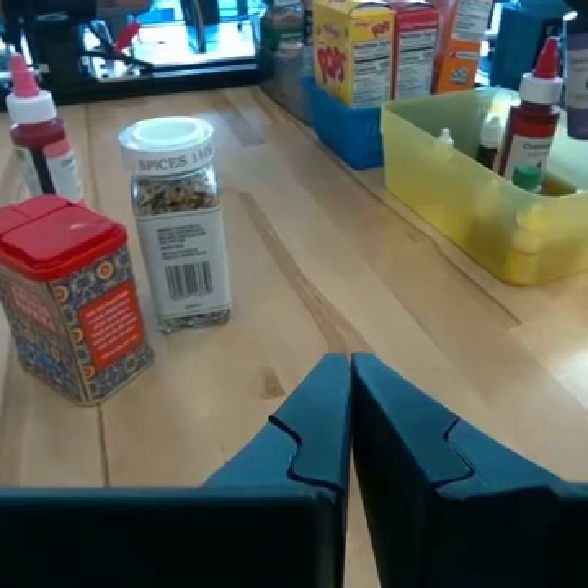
Toward the yellow plastic tray seen at x=538, y=237, how far does the spice jar seen at x=165, y=144 need to go in each camera direction: left/right, up/down, forward/back? Use centimetres. Use signs: + is right and down and forward. Format: JSON
Answer: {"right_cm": 19.9, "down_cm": 3.5, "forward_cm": 6.9}
Horizontally in the image, is the red-lidded paprika tin seen at x=48, y=244 on the left or the right of the spice jar? Format: JSON
Answer: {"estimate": "left"}
Relative to the photo, should the red-lidded paprika tin seen at x=48, y=244 be pushed down or up so it arrives at the spice jar? Format: JSON
Answer: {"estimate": "up"}
Is the spice jar wider than what fits between fingers that open to 5.9 cm? Format: JSON
Answer: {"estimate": false}
